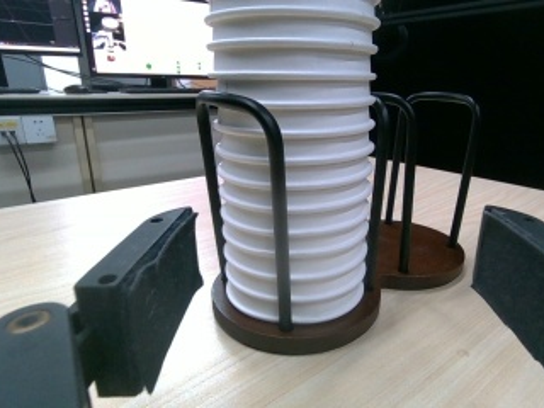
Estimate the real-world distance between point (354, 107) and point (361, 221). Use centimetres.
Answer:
6.1
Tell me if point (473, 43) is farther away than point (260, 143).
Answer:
yep
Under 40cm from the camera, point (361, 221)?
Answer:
yep
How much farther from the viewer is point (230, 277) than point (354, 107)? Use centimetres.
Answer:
4.6
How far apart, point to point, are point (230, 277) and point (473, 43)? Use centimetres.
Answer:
81.1
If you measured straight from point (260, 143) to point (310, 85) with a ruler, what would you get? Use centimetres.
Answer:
3.4
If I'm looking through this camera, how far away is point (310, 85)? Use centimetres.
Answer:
16.0
